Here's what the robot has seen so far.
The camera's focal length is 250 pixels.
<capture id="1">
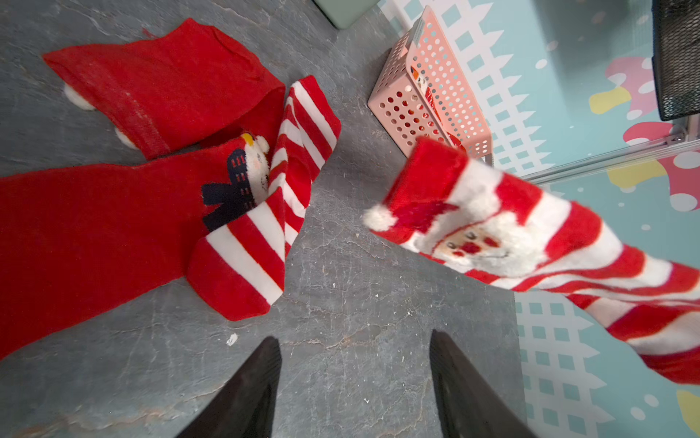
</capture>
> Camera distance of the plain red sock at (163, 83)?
Approximately 17.2 centimetres.
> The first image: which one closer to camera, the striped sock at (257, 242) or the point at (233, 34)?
The striped sock at (257, 242).
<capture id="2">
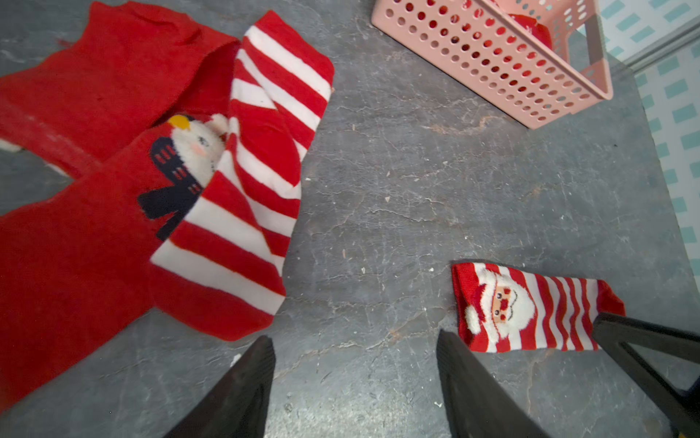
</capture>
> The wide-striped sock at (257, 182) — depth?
Approximately 17.1 centimetres.
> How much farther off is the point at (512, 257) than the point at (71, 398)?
Approximately 14.4 centimetres.
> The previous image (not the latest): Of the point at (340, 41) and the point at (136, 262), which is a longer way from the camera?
The point at (340, 41).
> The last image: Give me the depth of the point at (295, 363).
Approximately 17.6 centimetres.
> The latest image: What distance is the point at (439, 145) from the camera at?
Approximately 27.2 centimetres.
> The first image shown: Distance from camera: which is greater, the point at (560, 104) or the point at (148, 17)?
The point at (560, 104).
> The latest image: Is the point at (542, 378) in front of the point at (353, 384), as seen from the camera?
Nope.
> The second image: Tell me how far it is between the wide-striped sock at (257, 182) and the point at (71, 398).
Approximately 14.4 centimetres.
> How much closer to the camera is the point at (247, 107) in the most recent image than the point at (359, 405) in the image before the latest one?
9.0 centimetres.
